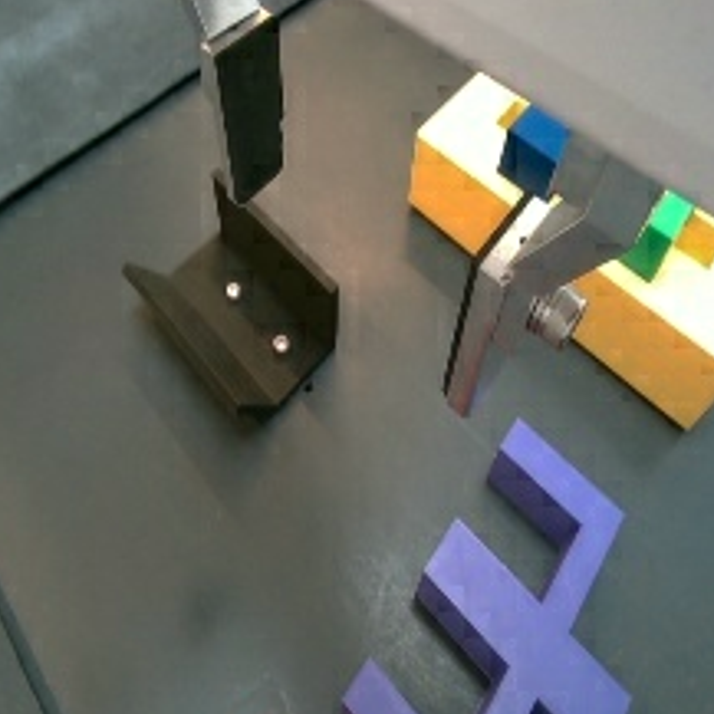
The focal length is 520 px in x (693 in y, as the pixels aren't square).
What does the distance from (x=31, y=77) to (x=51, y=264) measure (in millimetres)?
128

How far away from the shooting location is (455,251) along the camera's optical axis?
40.6 centimetres

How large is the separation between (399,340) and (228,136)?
0.727 feet

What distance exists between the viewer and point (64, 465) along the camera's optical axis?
1.020 feet

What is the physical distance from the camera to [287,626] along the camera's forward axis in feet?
0.91

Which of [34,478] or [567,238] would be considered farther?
[34,478]

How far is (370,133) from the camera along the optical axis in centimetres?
46.6

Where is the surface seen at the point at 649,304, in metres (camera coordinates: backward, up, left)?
(-0.321, 0.024, -0.176)

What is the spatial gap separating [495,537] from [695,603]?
0.368 feet

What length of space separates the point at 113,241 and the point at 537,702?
0.37 meters

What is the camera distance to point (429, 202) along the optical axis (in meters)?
0.41

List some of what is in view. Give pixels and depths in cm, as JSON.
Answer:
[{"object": "fixture", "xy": [235, 324], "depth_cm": 35.8}, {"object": "board", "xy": [455, 169], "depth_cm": 37.5}]

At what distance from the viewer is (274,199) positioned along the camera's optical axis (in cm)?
42.4

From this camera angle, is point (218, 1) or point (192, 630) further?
point (192, 630)

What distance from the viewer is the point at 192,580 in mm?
285

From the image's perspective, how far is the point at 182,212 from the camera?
0.41 metres

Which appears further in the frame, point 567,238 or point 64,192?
point 64,192

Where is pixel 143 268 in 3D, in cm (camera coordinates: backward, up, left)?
(-34.8, 4.6, 14.9)
